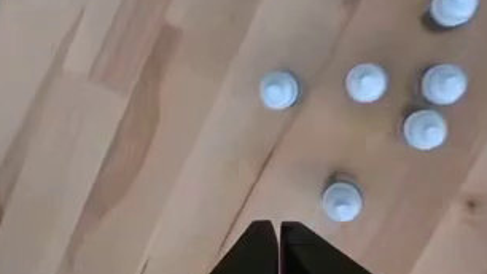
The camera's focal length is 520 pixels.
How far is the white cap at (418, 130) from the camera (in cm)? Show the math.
Physical size ≈ 1.8 cm
Edges: (403, 130), (446, 130)
Apparent size = 446 − 403 = 43 px
Distance from the camera = focal length × physical size ÷ apparent size = 520 × 1.8 ÷ 43 = 21.8 cm
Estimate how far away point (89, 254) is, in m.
0.305
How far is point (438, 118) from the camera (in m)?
0.225
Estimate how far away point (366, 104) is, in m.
0.265
